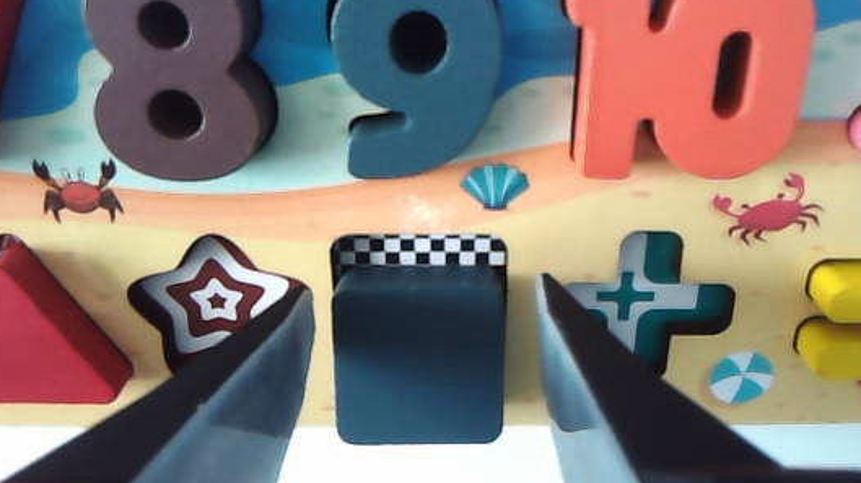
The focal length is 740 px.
Grasp planning: width of the cube @ (417, 353)?
a) 14 millimetres
b) 32 millimetres
c) 7 millimetres
-> b
